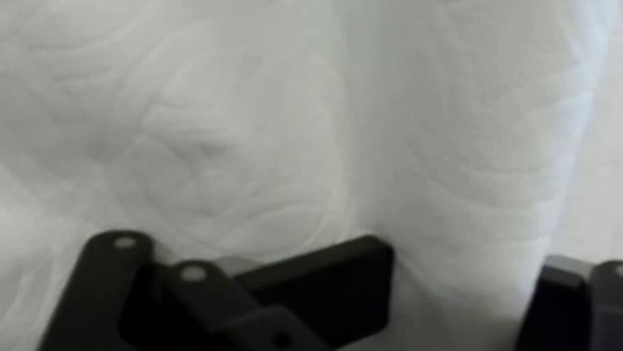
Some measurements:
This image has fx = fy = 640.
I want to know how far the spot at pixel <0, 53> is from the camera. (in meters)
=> 0.126 m
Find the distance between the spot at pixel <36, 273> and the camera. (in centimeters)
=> 13.6 cm
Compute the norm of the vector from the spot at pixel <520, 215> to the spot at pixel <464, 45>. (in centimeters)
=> 3.8 cm
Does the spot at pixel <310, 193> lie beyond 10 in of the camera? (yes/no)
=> no
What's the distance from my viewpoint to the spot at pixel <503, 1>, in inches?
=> 5.4 in
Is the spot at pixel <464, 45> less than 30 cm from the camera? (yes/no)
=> yes
